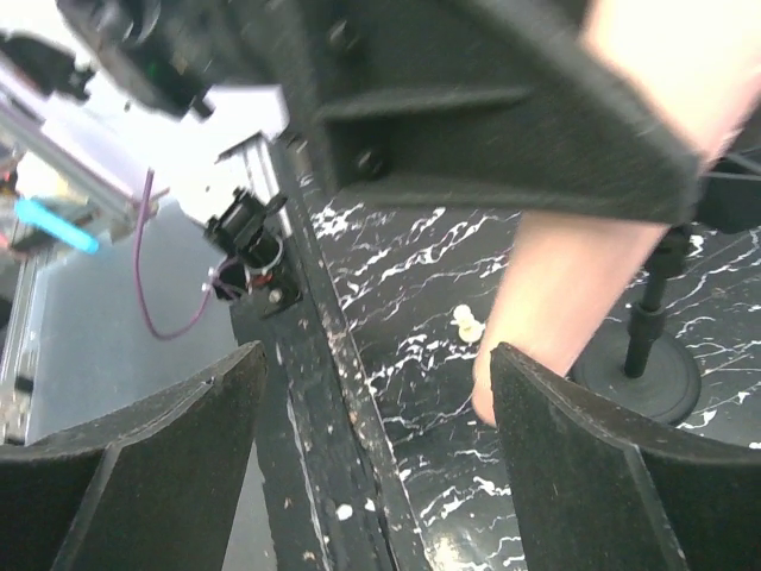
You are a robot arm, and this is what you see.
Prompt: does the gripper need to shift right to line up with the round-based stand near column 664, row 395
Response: Yes

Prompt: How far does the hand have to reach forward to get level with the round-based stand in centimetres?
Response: Only counting the approach direction, the round-based stand is forward of the fingertip plane by 11.5 centimeters.

